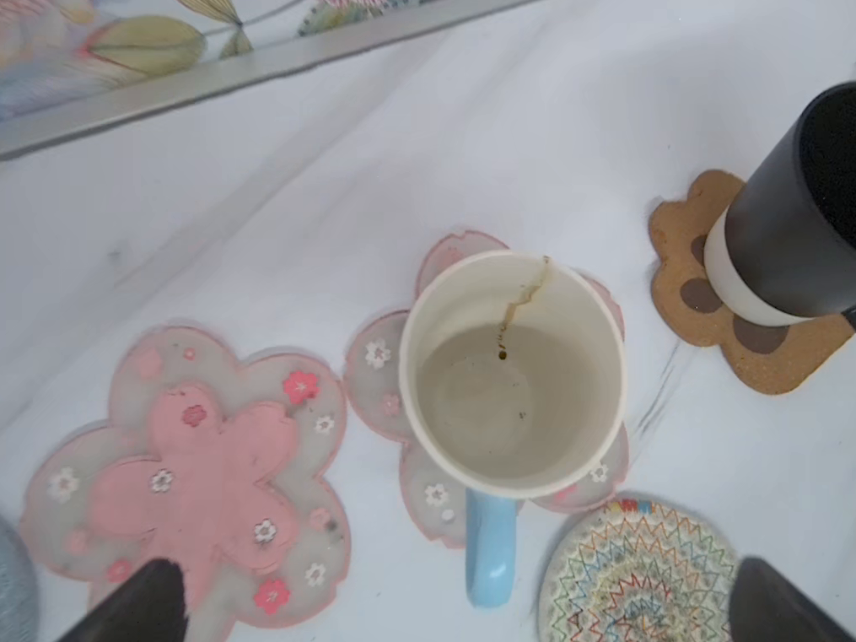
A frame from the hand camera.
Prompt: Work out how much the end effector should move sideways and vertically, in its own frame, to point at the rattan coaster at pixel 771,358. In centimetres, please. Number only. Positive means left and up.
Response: -18, -9

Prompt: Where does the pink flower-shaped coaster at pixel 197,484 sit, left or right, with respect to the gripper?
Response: left

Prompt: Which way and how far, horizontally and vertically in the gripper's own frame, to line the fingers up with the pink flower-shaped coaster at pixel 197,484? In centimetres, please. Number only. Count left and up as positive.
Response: 13, -13

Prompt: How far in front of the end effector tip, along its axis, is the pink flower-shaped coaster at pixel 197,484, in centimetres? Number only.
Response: 15

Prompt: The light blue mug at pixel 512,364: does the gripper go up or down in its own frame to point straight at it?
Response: down

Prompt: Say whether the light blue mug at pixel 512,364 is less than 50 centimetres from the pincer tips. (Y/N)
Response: Y

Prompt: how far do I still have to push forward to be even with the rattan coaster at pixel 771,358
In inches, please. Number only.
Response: 8

